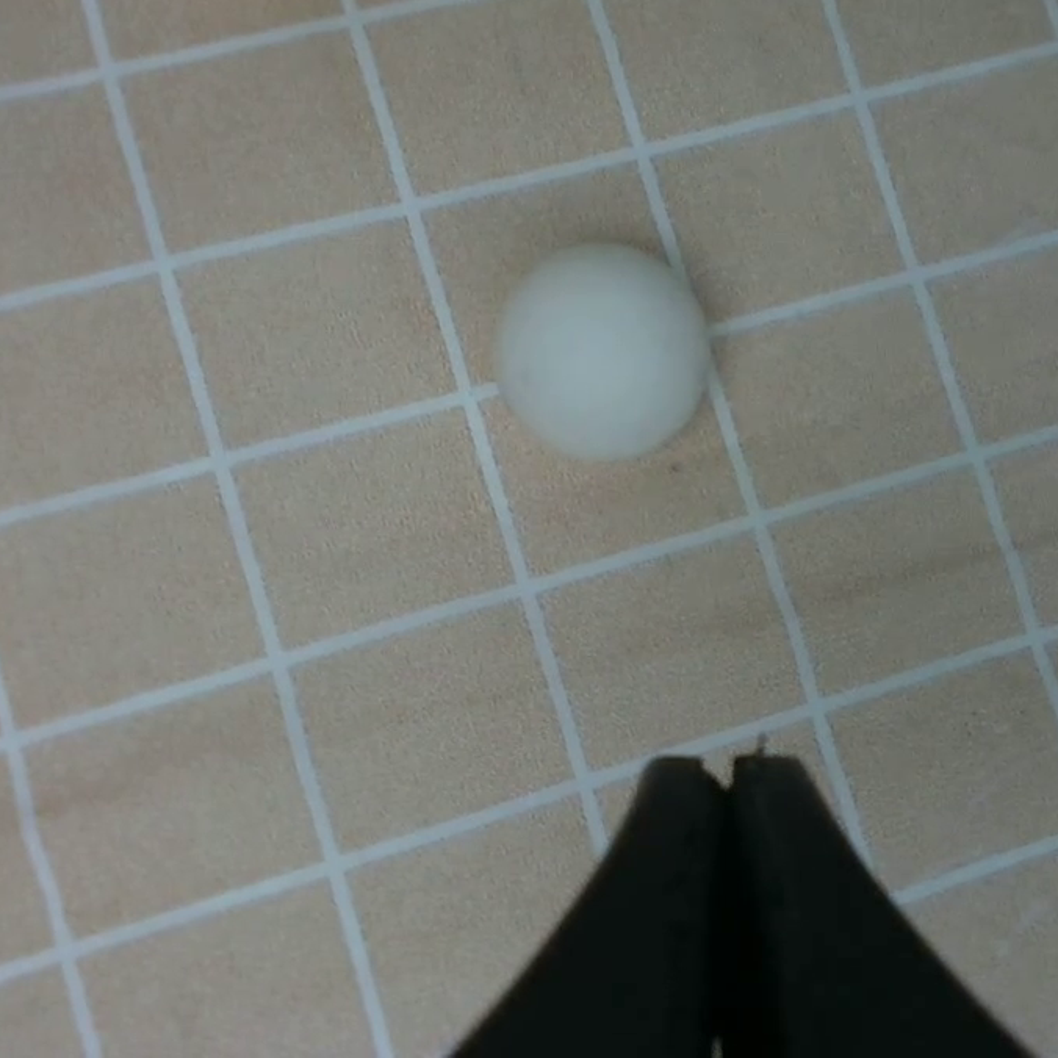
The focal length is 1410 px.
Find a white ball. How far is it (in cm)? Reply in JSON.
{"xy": [600, 327], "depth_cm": 24.7}
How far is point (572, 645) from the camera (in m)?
0.272
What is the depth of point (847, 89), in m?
0.298
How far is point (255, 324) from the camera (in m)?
0.272
